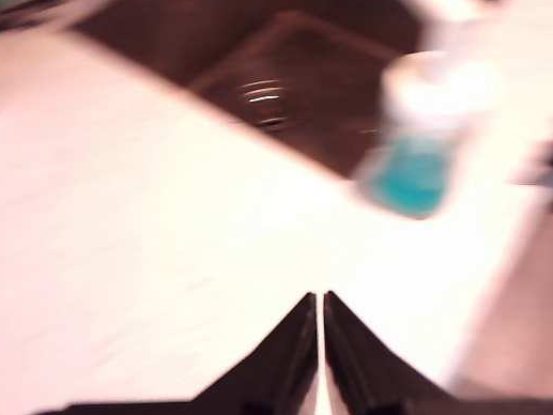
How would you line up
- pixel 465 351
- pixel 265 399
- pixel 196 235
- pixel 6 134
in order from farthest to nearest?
pixel 6 134 > pixel 196 235 > pixel 465 351 > pixel 265 399

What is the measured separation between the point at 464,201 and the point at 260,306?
0.181 m

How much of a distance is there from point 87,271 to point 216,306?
0.324 ft

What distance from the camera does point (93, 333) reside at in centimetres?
32.9

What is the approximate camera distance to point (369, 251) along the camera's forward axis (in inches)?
13.94

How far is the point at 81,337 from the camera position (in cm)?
32.8

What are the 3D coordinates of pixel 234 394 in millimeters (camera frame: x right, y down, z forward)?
(-7, 31, 82)

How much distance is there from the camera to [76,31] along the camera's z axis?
22.48 inches

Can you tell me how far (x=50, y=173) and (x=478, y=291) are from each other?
0.347m

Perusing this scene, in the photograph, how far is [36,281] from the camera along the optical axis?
354 mm

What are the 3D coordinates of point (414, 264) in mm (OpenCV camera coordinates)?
(100, 42, 346)

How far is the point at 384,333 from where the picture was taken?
31.8cm

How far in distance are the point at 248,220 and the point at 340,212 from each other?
72mm

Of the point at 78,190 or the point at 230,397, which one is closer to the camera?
the point at 230,397

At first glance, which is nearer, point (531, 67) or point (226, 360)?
point (226, 360)

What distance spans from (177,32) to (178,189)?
38.7cm

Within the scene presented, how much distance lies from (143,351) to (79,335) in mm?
45

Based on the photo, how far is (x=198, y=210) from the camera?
38.5 centimetres

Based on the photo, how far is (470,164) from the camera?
0.399 m

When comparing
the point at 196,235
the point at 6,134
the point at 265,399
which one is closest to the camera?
the point at 265,399

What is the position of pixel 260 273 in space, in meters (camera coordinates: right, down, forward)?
(-0.011, 0.047, 0.349)

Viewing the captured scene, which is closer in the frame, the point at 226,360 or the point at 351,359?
the point at 351,359

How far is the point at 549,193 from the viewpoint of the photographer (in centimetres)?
37.8
